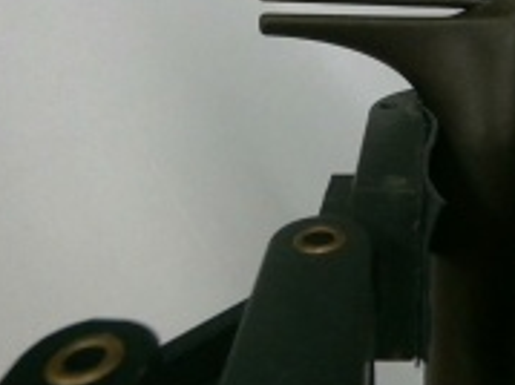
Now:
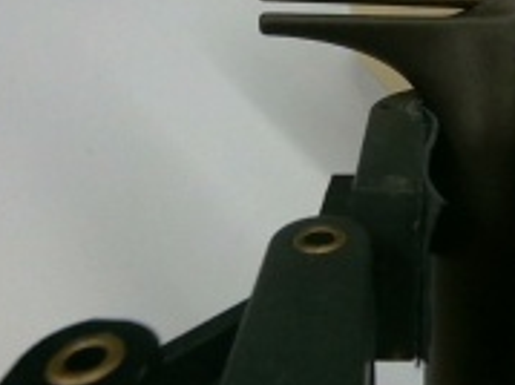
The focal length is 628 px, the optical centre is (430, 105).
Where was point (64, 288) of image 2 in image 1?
[203, 10]
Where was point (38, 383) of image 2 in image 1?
on the gripper
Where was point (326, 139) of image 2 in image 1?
out of view
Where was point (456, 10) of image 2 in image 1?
moved
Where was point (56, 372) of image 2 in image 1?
on the gripper
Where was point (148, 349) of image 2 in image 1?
on the gripper
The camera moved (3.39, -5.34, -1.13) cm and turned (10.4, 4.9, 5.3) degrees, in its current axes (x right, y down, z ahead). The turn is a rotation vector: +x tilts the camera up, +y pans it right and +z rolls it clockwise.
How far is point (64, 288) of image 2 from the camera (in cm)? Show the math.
Match in image 1: (203, 10)
Lens distortion: small
With the camera's turn undone = (203, 10) rotated by (-10.4, -4.9, -5.3) degrees = (139, 148)
Shift in y = 148 - 288 = -140 px
Pixels from centre = 148 - 105 = 43 px
Depth = (focal length * move down - pixels from centre * move ahead) / shift = (628 * (-5.34) - 43 * (-1.13)) / (-140) = (-3353.52 - (-48.59)) / (-140) = -3304.93 / (-140) = 23.6 cm
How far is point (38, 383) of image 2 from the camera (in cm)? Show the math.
Match in image 1: it moves with the camera, so can't triangulate
Estimated depth: about 5.5 cm
